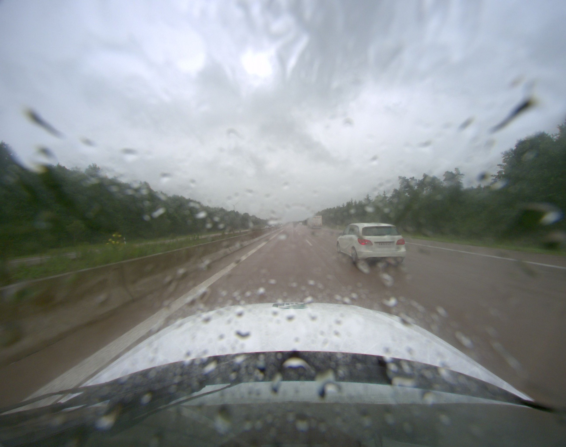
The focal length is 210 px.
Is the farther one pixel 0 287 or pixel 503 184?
pixel 503 184

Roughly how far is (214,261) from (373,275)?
19.7ft

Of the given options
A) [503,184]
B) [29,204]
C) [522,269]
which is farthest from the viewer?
[29,204]

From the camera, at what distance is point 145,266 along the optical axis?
488 cm

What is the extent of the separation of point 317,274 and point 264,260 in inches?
121

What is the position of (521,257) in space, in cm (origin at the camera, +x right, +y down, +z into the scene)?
(983, 143, 887)

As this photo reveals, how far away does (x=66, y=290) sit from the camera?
128 inches

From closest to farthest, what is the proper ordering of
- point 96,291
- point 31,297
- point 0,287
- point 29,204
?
point 0,287
point 31,297
point 96,291
point 29,204

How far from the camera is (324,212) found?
59546 mm

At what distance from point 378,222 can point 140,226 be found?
220 feet

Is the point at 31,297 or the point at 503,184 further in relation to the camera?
the point at 503,184

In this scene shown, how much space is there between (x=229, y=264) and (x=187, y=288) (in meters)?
2.89

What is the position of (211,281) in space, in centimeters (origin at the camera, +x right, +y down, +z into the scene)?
(-201, 156, 565)

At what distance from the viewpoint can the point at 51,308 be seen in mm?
2971

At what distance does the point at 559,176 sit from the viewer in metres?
19.8

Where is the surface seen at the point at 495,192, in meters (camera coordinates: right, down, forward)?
(26.20, -3.66, 26.66)

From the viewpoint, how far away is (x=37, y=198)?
36415 mm

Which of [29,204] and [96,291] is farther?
[29,204]

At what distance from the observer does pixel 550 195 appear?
19.4 meters

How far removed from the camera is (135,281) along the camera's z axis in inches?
177

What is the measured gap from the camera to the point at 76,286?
3.38 m

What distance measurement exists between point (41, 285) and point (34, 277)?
2.20ft

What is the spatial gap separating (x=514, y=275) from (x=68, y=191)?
62.1 m
